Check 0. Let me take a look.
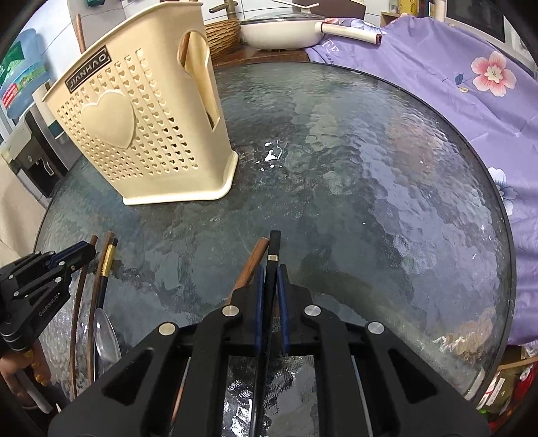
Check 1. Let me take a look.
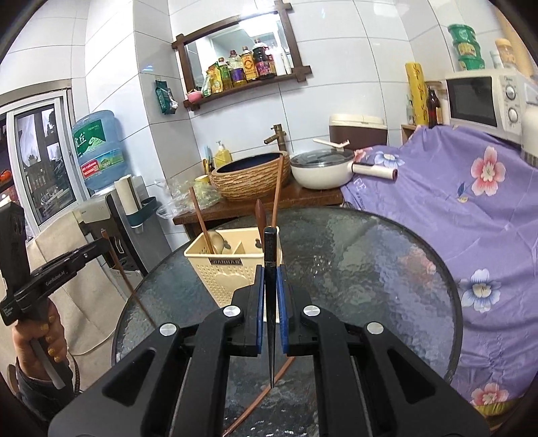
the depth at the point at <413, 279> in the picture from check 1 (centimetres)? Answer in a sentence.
The point at <413, 279> in the picture from check 1 sits about 31.7 cm away.
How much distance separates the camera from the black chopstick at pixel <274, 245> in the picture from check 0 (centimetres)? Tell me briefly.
About 13.5 cm from the camera.
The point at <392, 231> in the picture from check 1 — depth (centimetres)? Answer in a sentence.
That's 47.3 cm.
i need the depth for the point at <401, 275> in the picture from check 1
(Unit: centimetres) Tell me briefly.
About 34.0 cm from the camera.
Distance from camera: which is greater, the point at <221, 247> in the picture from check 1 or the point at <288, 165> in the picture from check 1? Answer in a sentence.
It's the point at <288, 165> in the picture from check 1.
